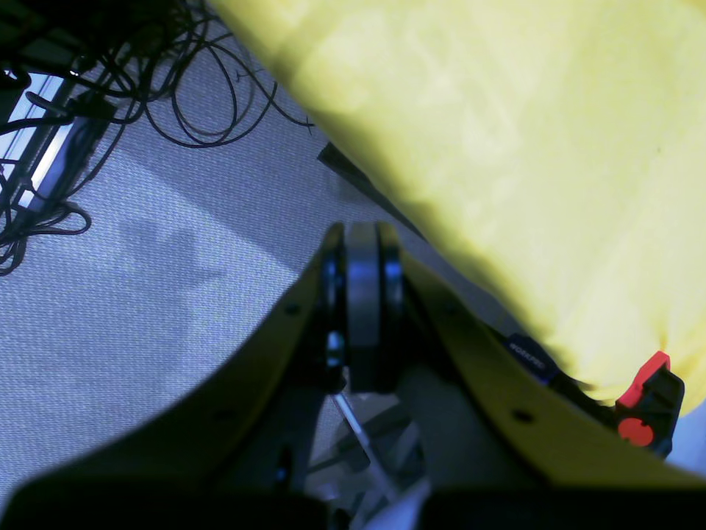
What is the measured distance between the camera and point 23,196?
70.7cm

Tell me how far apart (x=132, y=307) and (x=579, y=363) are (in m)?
0.850

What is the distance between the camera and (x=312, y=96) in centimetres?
13.7

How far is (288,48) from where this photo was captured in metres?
0.126

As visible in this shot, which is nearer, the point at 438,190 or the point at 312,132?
the point at 438,190

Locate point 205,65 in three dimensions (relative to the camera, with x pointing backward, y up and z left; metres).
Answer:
(-0.762, 0.374, 0.275)

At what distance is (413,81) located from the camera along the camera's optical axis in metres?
0.145

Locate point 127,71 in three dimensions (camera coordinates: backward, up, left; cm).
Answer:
(-70.7, 33.4, 38.9)

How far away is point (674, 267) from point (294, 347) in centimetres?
31.6

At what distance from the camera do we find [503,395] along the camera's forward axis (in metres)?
0.062

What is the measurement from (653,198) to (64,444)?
1.142 m

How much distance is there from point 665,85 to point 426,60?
151 millimetres

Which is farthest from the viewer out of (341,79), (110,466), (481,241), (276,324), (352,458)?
(352,458)

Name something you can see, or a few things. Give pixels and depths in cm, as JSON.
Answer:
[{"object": "red clamp", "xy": [644, 397], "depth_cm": 30.7}, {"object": "grey floor", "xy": [79, 330], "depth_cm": 83.1}]

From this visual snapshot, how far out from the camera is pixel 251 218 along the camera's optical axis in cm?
89.5

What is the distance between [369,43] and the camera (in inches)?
5.27

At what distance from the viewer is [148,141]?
0.764 meters

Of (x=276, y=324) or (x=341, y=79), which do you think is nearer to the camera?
(x=276, y=324)
